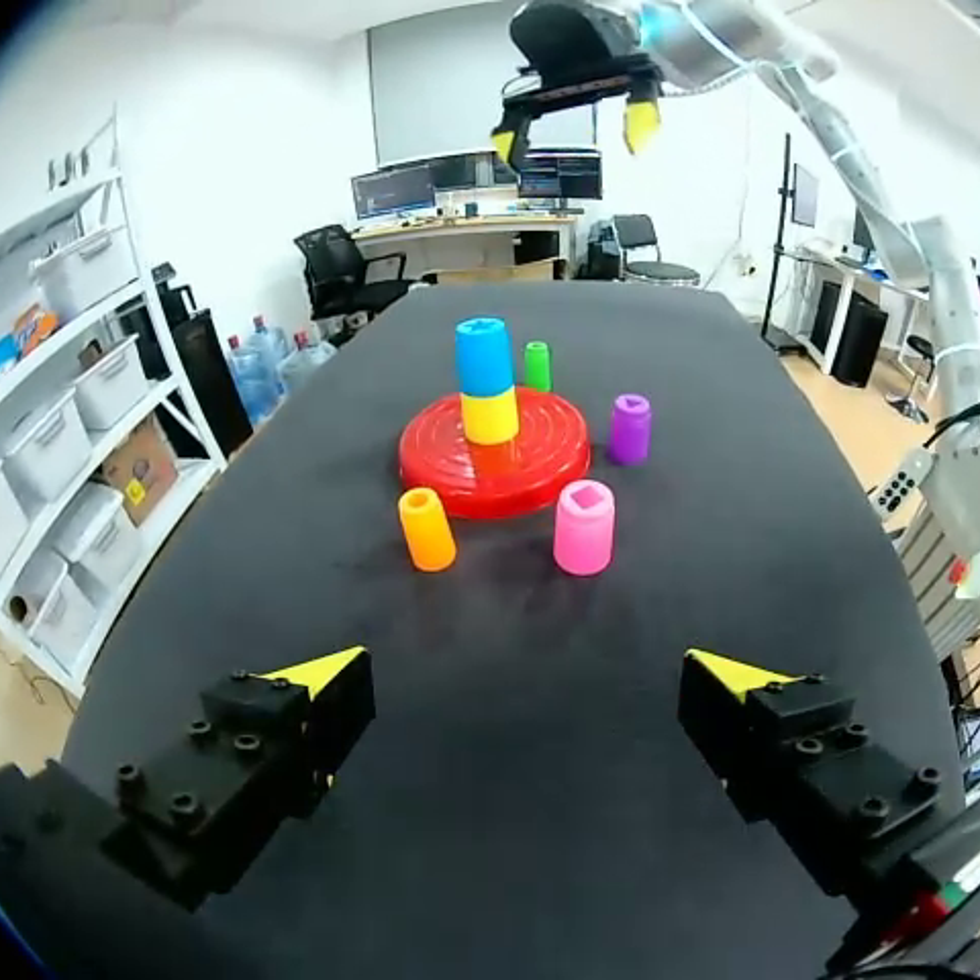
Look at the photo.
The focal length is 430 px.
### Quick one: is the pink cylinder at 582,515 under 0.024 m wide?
nope

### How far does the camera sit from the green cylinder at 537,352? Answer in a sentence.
The estimated depth of the green cylinder at 537,352 from the camera is 43.7 cm.

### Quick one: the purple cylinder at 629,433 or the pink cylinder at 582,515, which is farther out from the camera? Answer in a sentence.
Measured from the camera, the farther of the pink cylinder at 582,515 and the purple cylinder at 629,433 is the purple cylinder.

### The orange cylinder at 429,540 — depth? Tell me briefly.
The orange cylinder at 429,540 sits 27.9 cm from the camera.

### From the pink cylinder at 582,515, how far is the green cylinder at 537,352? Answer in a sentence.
Measured in 3D, the distance from the pink cylinder at 582,515 to the green cylinder at 537,352 is 24.4 cm.

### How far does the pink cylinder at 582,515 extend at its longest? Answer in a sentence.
The overall length of the pink cylinder at 582,515 works out to 6.3 cm.

